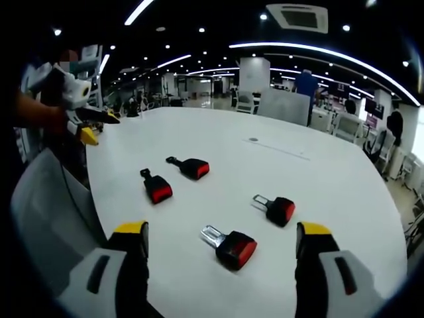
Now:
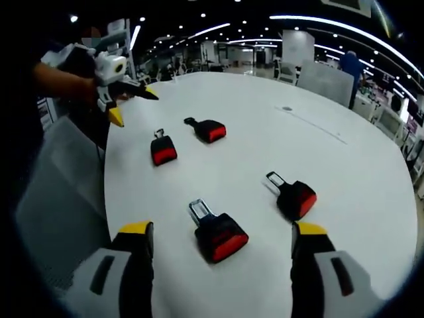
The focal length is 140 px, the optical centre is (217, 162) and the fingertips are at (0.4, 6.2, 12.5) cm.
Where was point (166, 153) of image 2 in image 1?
[163, 191]
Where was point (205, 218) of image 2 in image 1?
[219, 238]
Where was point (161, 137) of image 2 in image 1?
[151, 177]
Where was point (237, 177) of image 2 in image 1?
[230, 204]
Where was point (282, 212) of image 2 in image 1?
[273, 222]
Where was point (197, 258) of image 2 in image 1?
[221, 270]
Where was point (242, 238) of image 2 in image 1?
[253, 245]
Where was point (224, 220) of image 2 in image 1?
[236, 236]
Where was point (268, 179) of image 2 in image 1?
[255, 201]
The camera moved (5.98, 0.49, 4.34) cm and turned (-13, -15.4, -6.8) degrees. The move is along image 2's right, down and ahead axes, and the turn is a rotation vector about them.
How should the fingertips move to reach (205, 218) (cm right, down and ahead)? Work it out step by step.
Match in image 1: (219, 238)
Lens distortion: small
Without the rotation = (219, 238) rotated by (13, 15.4, 6.8) degrees = (249, 204)
Disparity in x = 249 - 205 = 44 px
Pixels from centre = 249 - 217 = 32 px
Depth = (focal length * move right - pixels from centre * move ahead) / disparity = (140 * 5.98 - 32 * 4.34) / 44 = (837.2 - 138.88) / 44 = 698.32 / 44 = 15.9 cm
Right of the camera ~ -1.4 cm
Down from the camera ~ 6.7 cm
Offset = (right, down, depth) - fingertips = (-1.4, 6.7, 15.9) - (0.4, 6.2, 12.5) = (-1.8, 0.5, 3.4) cm
Between the fingers? no
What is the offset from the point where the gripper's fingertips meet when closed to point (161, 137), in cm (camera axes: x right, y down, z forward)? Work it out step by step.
Match in image 1: (151, 177)
Lens distortion: small
Without the rotation = (151, 177) rotated by (13, 15.4, 6.8) degrees = (193, 140)
Disparity in x = 193 - 161 = 32 px
Pixels from centre = 193 - 217 = -24 px
Depth = (focal length * move right - pixels from centre * move ahead) / disparity = (140 * 5.98 - (-24) * 4.34) / 32 = (837.2 - (-104.16)) / 32 = 941.36 / 32 = 29.4 cm
Right of the camera ~ -12.4 cm
Down from the camera ~ -5.6 cm
Offset = (right, down, depth) - fingertips = (-12.4, -5.6, 29.4) - (0.4, 6.2, 12.5) = (-12.8, -11.8, 16.9) cm
Between the fingers? no
